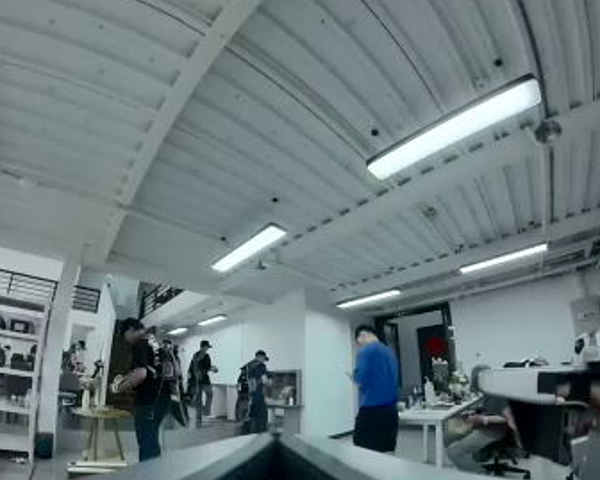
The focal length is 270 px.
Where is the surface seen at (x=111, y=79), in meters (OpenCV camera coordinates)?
(-1.204, -1.149, 1.505)

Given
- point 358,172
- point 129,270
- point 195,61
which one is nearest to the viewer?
point 195,61

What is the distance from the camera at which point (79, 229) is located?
2886mm

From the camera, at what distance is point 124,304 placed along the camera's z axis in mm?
5767

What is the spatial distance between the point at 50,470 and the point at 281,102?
3977mm

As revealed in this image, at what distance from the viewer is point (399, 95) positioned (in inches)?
72.34

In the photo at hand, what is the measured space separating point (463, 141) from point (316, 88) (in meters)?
1.322

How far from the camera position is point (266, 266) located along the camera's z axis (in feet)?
10.971

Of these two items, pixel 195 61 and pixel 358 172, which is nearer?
pixel 195 61

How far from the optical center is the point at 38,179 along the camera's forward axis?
6.353ft

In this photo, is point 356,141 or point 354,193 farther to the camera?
point 354,193

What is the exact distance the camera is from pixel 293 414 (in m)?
3.737

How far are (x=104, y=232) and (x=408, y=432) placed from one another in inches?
234.18

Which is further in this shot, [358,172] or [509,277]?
[509,277]

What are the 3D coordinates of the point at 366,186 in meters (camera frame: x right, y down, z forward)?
(0.652, -0.534, 2.677)

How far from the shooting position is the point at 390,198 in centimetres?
271.1

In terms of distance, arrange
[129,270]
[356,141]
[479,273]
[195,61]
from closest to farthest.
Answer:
[195,61]
[356,141]
[129,270]
[479,273]

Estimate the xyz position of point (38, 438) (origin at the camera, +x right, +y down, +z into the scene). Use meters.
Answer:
(-3.000, 2.089, 1.680)

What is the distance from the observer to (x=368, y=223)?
9.354 feet

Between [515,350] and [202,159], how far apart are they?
5.787m

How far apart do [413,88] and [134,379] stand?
309.1 cm

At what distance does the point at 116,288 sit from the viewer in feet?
19.217

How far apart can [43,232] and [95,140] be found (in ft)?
6.995
